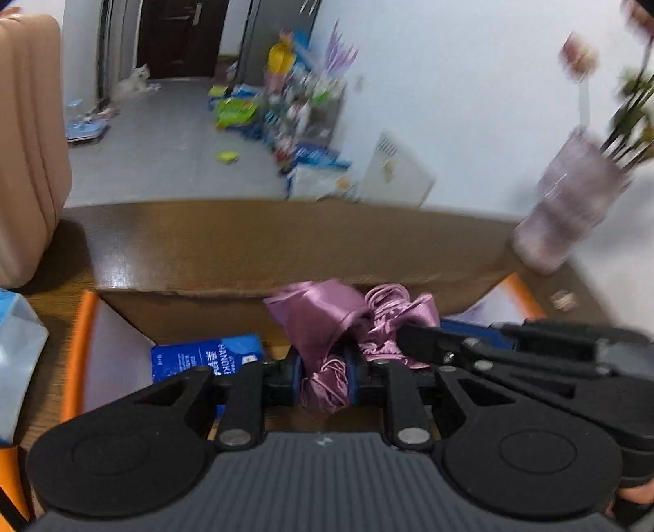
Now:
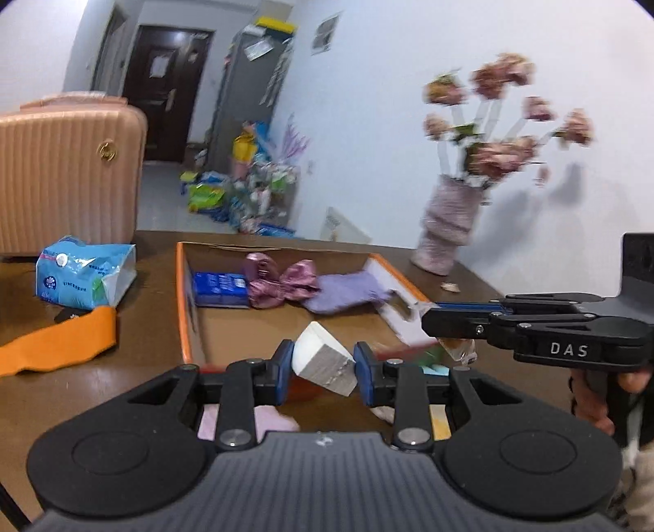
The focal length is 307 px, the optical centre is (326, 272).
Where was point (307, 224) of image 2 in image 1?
[354, 147]
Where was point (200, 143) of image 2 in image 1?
[232, 55]
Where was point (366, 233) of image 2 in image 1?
[432, 170]
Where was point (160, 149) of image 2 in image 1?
[186, 64]
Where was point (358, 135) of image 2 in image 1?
[424, 49]
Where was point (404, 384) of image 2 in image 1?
on the gripper
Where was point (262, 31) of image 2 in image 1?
out of view
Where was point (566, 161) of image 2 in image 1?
out of view
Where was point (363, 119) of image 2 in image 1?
[432, 31]
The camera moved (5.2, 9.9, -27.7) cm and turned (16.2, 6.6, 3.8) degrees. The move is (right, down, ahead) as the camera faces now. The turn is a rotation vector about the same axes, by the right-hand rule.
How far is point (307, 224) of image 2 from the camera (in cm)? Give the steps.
In image 1: (354, 147)
Lens distortion: too large to triangulate
Estimated depth ≈ 193.8 cm
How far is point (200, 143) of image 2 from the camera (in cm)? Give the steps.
In image 1: (232, 55)
Lens distortion: too large to triangulate
Estimated depth ≈ 402.0 cm
